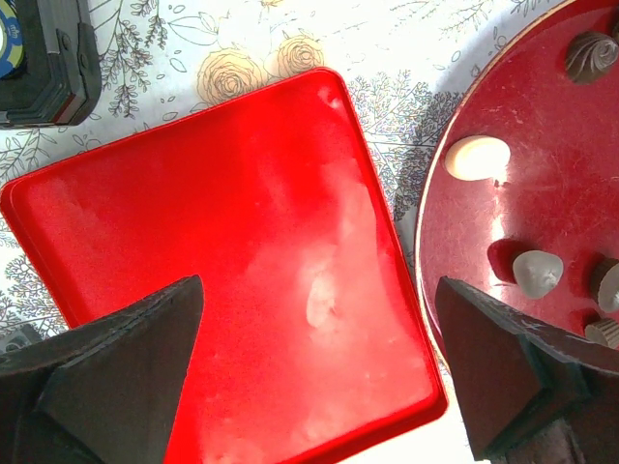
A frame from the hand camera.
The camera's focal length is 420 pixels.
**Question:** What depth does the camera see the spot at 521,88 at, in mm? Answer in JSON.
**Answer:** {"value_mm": 251}

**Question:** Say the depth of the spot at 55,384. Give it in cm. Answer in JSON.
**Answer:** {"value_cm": 7.0}

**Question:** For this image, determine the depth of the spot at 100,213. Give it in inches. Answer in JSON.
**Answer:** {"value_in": 9.6}

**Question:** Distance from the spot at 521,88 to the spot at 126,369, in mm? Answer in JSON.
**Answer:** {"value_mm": 262}

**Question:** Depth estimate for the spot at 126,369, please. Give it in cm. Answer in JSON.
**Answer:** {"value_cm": 9.4}

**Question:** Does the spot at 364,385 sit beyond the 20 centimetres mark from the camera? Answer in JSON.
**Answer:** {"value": true}

